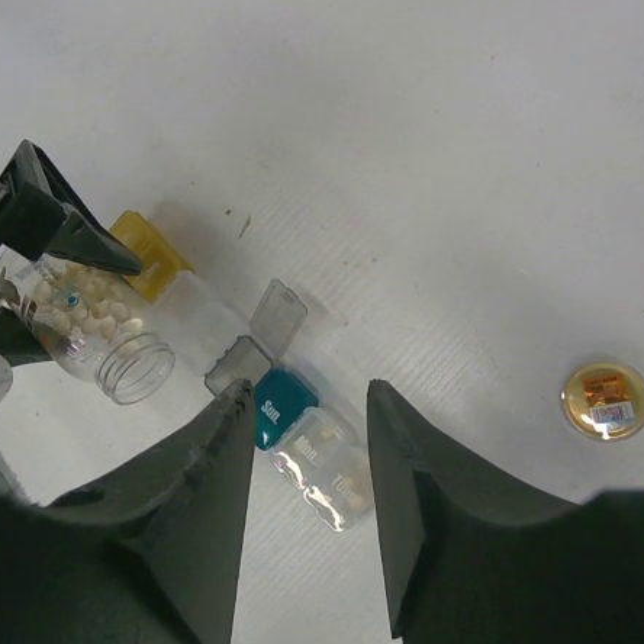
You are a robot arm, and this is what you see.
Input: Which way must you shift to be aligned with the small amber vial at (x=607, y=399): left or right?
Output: right
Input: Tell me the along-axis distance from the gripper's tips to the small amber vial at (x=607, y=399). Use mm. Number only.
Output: 58
